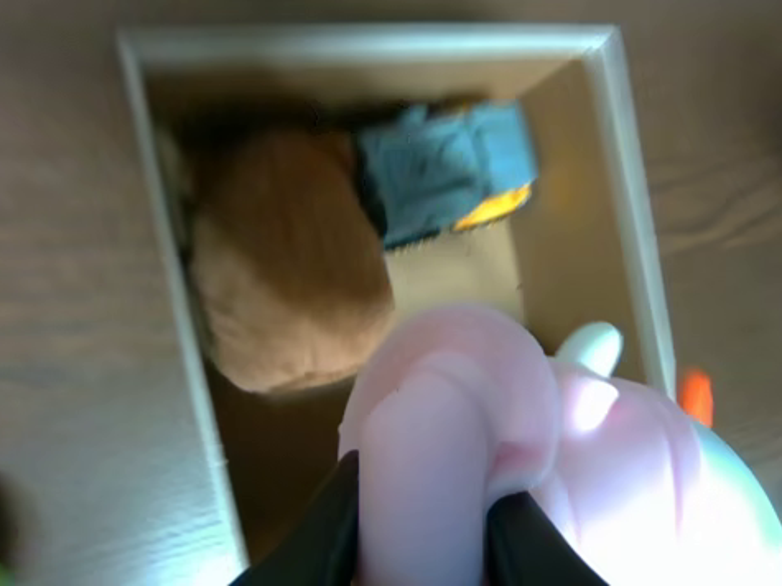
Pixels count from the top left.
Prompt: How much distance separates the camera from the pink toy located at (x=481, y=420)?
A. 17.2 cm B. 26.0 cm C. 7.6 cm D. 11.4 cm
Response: C

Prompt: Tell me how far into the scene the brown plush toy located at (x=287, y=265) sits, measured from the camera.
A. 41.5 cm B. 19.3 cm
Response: B

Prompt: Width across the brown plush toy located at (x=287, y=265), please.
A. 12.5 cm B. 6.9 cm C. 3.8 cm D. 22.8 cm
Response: B

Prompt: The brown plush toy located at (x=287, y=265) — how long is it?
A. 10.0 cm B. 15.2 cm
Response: A

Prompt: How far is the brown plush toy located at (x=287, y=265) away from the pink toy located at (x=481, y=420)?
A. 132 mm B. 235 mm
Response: A

